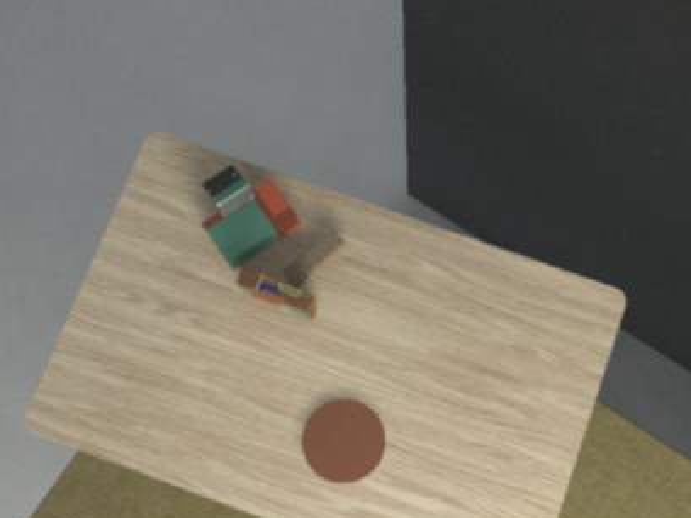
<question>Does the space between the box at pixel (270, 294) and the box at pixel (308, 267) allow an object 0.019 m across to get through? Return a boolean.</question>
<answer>False</answer>
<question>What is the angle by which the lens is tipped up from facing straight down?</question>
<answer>Approx. 14 degrees.</answer>
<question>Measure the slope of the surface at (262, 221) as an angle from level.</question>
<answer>Approx. 0 degrees.</answer>
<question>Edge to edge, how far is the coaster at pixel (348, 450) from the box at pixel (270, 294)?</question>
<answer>Approx. 0.096 m.</answer>
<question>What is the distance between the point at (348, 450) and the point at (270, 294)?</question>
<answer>Approx. 0.197 m.</answer>
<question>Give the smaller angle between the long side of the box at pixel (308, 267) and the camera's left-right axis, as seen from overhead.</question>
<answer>Approx. 41 degrees.</answer>
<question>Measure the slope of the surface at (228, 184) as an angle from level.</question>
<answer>Approx. 46 degrees.</answer>
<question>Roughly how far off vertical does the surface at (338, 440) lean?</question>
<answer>Approx. 90 degrees.</answer>
